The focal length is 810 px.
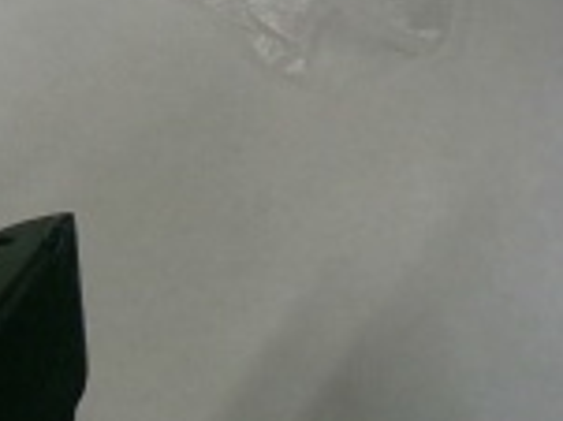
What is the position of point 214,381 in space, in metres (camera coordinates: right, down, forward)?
(-0.012, 0.030, 0.144)

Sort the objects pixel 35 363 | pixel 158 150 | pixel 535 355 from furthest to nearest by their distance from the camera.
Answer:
pixel 158 150 > pixel 535 355 > pixel 35 363

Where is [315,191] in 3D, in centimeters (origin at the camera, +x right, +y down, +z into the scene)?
(0.7, -0.4, 16.1)

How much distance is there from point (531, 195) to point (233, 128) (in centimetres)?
6.1

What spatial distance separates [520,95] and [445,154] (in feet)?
0.073

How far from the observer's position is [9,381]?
0.252ft

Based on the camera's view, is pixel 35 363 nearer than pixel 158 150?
Yes

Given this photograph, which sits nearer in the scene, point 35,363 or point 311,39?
point 35,363

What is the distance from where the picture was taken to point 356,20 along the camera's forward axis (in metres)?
0.180

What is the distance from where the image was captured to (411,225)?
0.157 m

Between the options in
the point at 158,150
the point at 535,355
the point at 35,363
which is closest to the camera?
the point at 35,363

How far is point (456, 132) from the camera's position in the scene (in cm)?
16.6

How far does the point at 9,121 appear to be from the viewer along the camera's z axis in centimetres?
17.1

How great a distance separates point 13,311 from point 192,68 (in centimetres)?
10.5

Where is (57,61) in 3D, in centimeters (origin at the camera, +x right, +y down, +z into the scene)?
(-4.9, -3.3, 17.7)

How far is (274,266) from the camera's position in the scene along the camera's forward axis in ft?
0.504

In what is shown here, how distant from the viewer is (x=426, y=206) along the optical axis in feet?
0.519

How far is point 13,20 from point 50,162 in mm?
39

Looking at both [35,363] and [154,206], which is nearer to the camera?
[35,363]

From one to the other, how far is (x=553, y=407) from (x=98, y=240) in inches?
3.51

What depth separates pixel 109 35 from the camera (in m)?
0.180

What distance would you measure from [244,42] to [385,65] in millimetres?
31

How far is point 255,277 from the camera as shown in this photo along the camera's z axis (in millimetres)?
153
